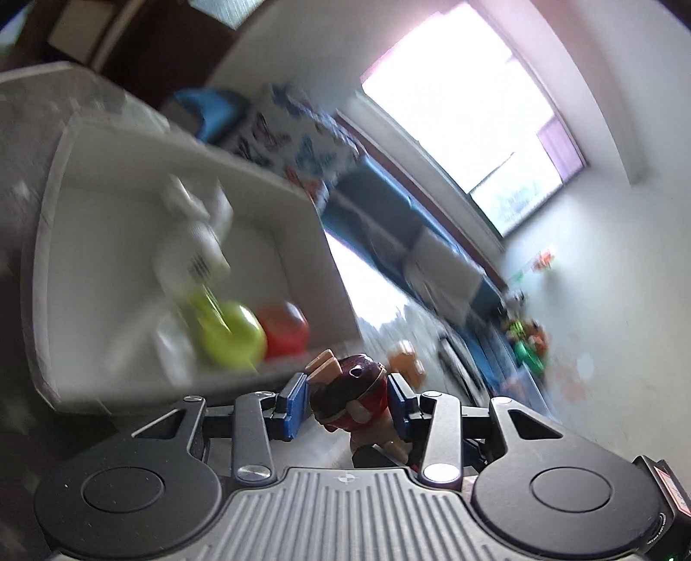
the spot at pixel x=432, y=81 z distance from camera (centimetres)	213
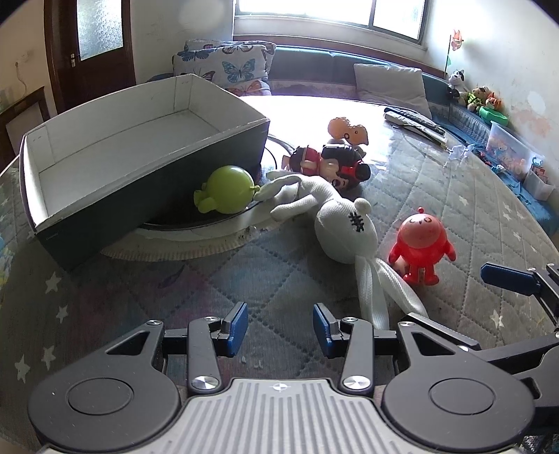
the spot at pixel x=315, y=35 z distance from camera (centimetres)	188
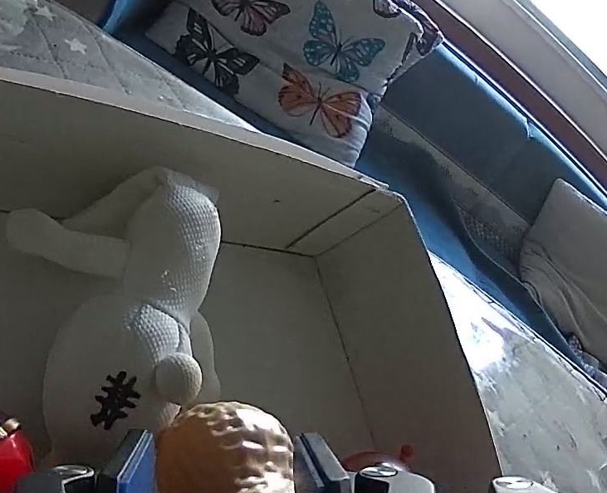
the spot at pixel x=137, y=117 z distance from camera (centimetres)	20
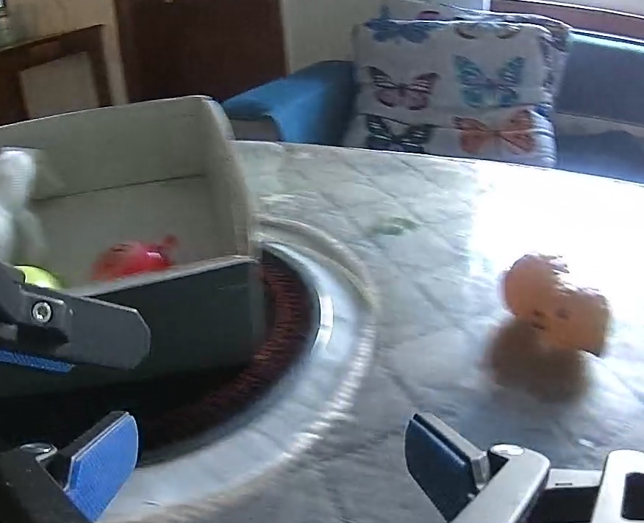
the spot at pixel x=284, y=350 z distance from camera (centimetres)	29
